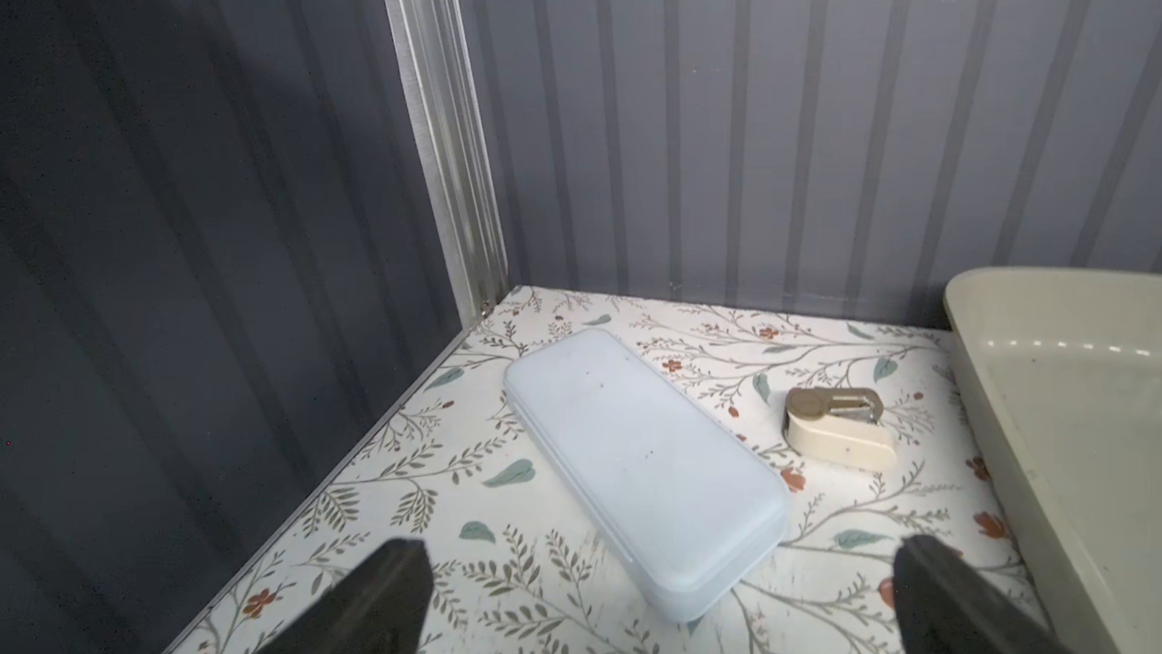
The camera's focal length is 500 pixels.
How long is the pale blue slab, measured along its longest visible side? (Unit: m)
0.196m or so.
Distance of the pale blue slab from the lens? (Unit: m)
Maybe 0.282m.
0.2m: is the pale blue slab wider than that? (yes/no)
no
